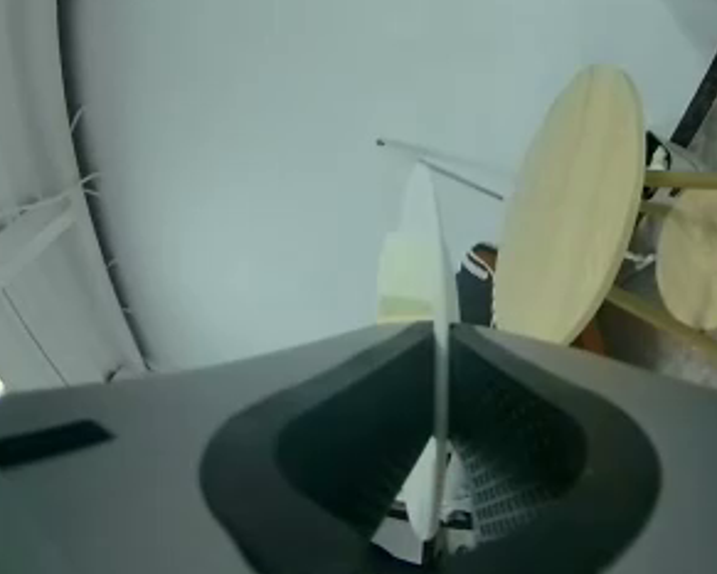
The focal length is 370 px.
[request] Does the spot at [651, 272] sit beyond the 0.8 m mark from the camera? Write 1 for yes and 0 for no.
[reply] 1
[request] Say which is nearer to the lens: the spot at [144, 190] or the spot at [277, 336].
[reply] the spot at [144, 190]
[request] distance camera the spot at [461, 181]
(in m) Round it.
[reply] It's 1.3 m away.
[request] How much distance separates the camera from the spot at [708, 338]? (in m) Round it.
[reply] The spot at [708, 338] sits about 0.6 m away.
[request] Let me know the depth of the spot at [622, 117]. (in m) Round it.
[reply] Around 0.4 m.
